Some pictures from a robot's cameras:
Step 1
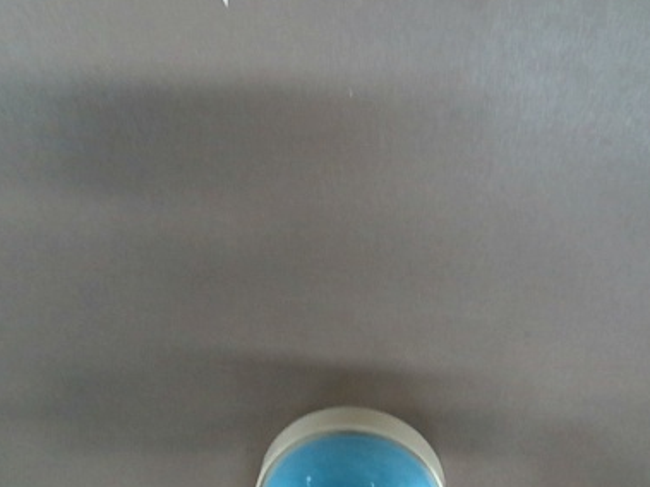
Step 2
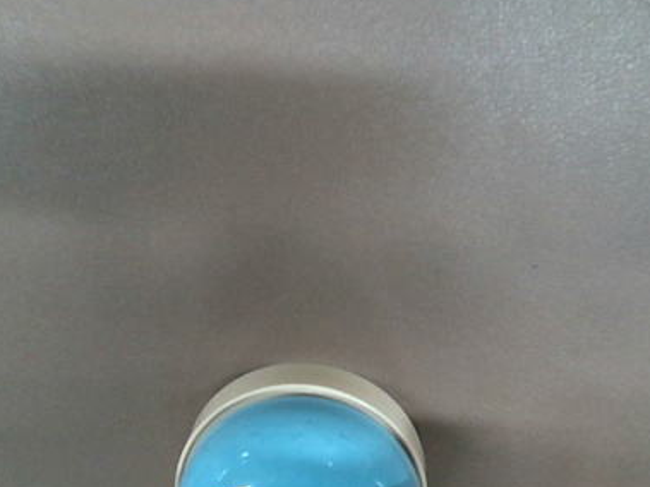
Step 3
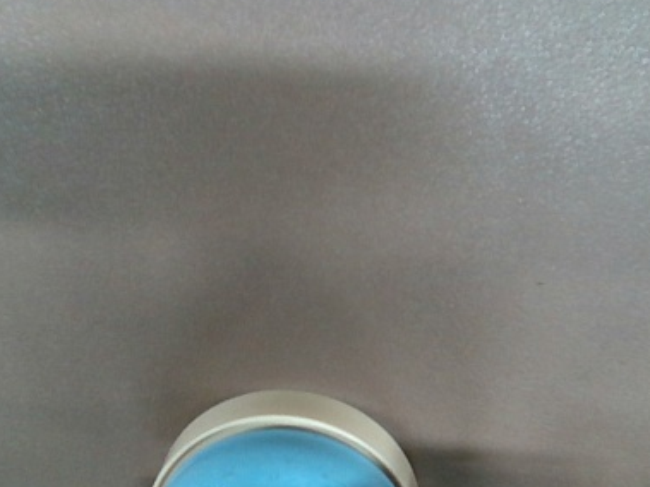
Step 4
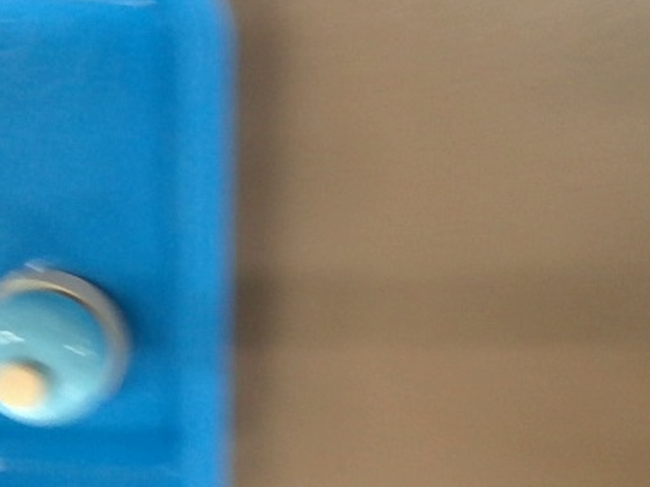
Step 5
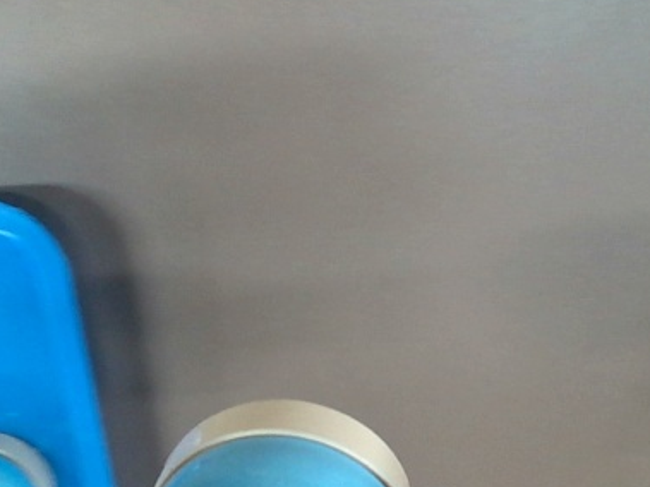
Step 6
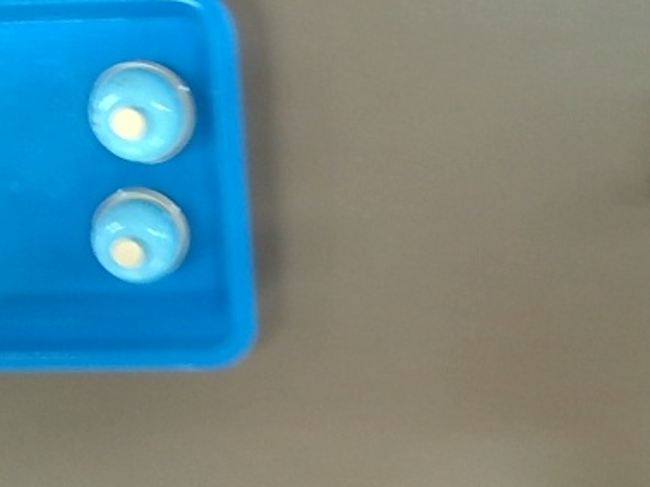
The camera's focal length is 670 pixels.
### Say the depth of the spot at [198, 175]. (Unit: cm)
I'd say 46.0 cm.

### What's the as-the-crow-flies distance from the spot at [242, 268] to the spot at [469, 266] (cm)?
Roughly 16.3 cm in a straight line.

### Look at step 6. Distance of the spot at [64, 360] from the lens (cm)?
I'd say 48.7 cm.

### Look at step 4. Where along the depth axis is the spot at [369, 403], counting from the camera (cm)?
Looks like 30.9 cm.

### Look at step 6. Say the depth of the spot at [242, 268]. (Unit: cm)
Around 45.3 cm.

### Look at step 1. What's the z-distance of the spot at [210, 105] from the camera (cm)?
About 20.2 cm.

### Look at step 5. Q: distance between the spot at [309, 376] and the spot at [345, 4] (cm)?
Just about 17.5 cm.

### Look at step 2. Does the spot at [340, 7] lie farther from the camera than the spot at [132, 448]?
nope

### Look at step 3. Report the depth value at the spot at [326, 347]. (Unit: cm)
About 14.9 cm from the camera.

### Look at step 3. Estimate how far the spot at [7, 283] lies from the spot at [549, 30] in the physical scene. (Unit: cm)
It comes to 12.8 cm.

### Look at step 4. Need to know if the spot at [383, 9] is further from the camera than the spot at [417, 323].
nope

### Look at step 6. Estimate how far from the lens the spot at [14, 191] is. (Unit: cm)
Looks like 46.8 cm.

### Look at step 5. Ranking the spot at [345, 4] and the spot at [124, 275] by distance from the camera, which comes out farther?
The spot at [124, 275] is farther.

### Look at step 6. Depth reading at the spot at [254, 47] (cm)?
43.3 cm.

